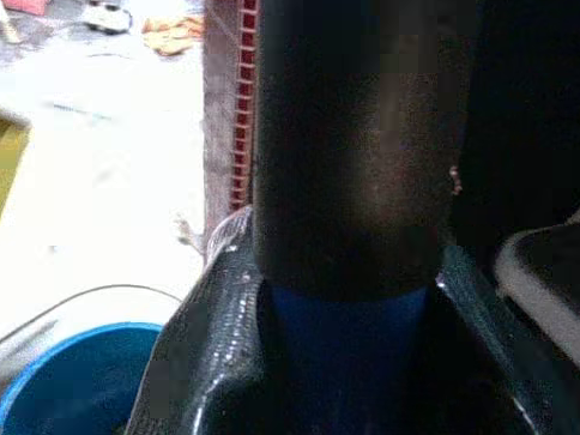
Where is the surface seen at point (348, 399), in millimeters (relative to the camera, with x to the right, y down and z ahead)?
(7, 23, 64)

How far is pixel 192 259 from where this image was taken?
109.7 centimetres

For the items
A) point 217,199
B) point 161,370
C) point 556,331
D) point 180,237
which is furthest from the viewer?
point 180,237

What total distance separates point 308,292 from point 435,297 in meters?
0.02

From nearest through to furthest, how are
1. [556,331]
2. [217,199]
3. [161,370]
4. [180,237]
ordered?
[161,370]
[556,331]
[217,199]
[180,237]

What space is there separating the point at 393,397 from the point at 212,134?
65.7cm

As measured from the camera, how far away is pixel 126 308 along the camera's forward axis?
979 mm

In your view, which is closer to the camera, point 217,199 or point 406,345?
point 406,345

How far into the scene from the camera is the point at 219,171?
0.69 metres

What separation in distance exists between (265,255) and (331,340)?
0.01 m

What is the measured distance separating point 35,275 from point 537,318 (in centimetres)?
94.0

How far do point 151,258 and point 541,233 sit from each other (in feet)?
2.56

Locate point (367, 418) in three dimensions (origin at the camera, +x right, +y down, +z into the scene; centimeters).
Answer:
(1.0, 2.7, 6.6)

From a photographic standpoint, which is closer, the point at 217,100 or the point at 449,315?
the point at 449,315

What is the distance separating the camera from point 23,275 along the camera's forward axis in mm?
1023

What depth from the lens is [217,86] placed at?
61.7 cm

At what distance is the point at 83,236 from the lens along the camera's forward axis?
44.16 inches

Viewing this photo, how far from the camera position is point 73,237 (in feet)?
3.66

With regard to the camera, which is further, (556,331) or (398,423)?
(556,331)

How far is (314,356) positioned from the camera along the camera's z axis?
0.06m

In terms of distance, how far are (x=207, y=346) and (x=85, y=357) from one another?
26.67 inches

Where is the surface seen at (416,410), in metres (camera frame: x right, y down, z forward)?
(0.017, 0.026, 0.066)

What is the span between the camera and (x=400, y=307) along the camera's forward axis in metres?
0.06
